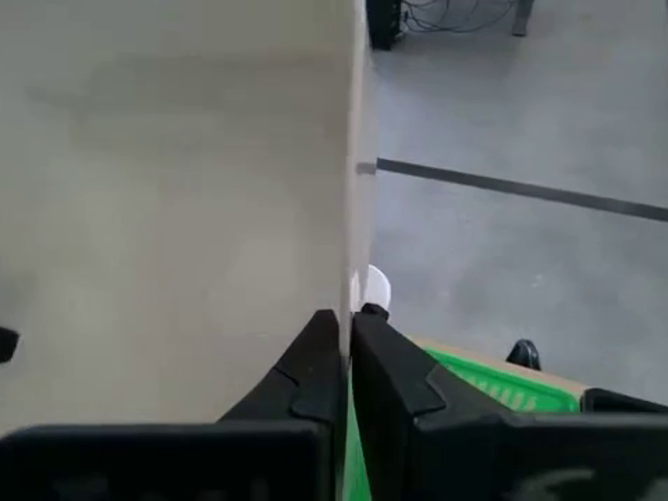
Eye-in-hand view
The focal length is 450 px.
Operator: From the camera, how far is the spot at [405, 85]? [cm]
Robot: Somewhere near 256 cm.
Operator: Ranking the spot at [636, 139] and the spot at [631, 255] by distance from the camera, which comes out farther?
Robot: The spot at [636, 139].
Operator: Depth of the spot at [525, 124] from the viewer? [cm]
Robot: Its depth is about 228 cm.
